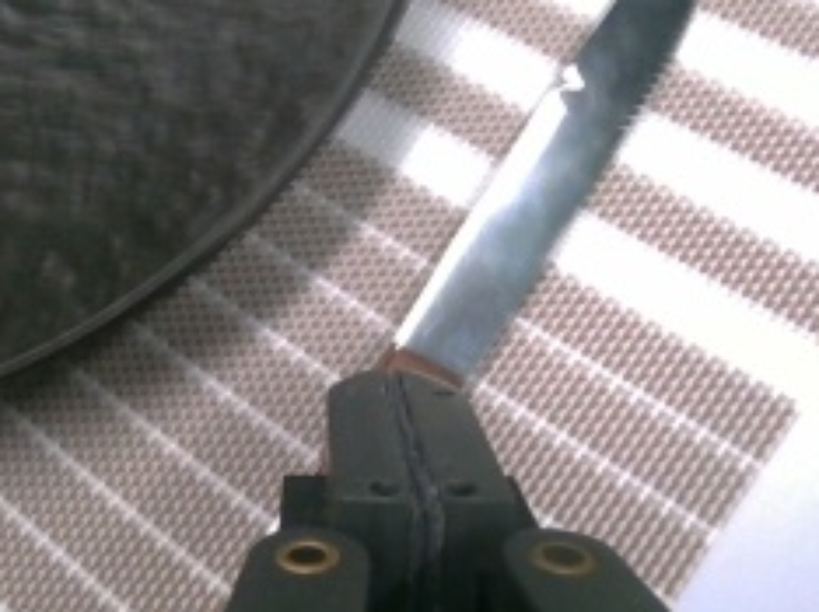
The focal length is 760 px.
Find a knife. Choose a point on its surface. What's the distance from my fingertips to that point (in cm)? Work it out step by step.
Where the fingertips would meet: pixel (373, 442), depth ≈ 11.4 cm
Knife: pixel (537, 183), depth ≈ 13.3 cm
Ahead = object depth - fingertip depth = 13.3 - 11.4 = 1.9 cm
Right of the fingertips ≈ 3.1 cm
Down from the fingertips ≈ -4.4 cm
Distance = sqrt(ahead^2 + right^2 + down^2) = sqrt(1.9^2 + 3.1^2 + (-4.4)^2) = 5.7 cm
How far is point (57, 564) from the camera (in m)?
0.129
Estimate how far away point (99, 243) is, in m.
0.122
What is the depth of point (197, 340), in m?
0.135
